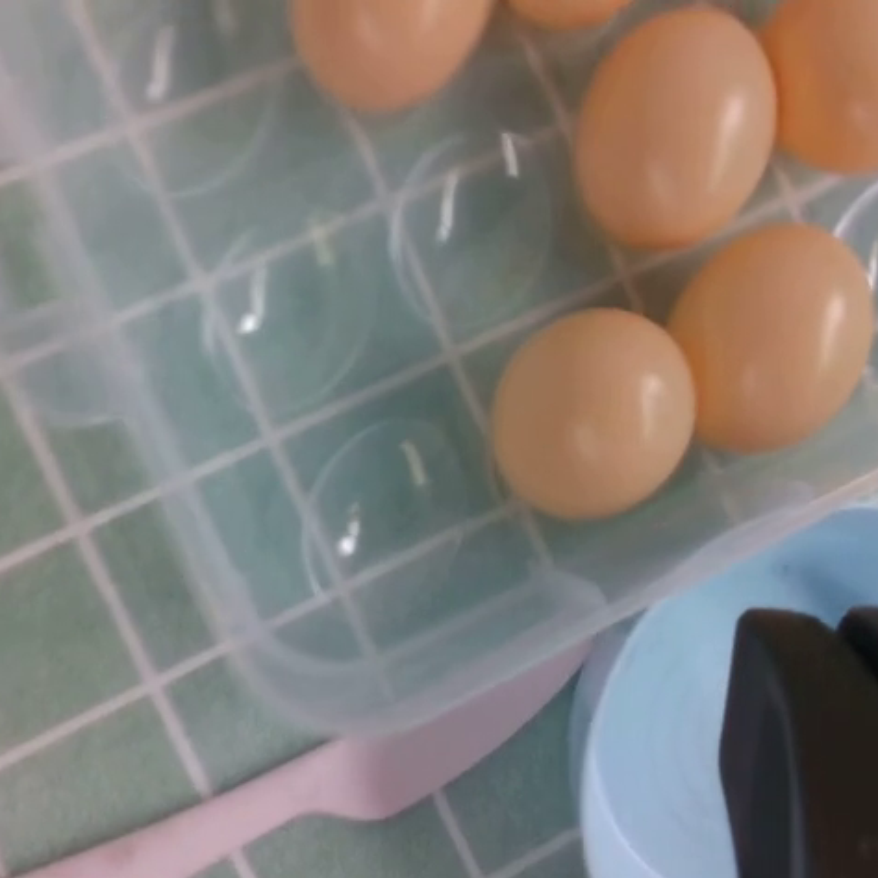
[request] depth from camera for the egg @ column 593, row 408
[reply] around 231 millimeters
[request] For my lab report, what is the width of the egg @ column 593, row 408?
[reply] around 43 millimeters
